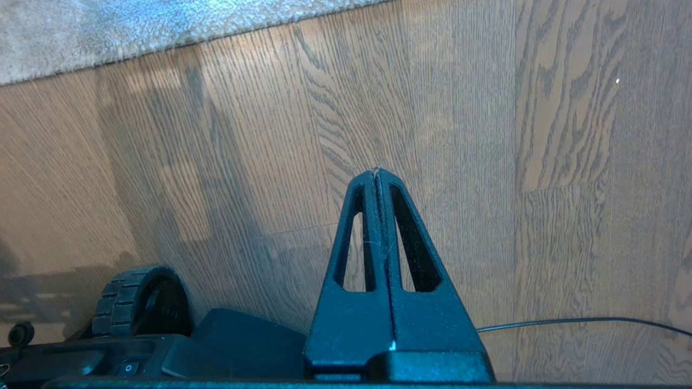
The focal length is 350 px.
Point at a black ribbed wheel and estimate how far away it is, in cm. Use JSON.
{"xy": [142, 307], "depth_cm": 46.0}
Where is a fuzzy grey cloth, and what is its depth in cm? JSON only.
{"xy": [63, 35], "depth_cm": 39.8}
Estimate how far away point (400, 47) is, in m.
0.408
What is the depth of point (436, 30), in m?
0.399
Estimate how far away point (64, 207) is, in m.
0.508
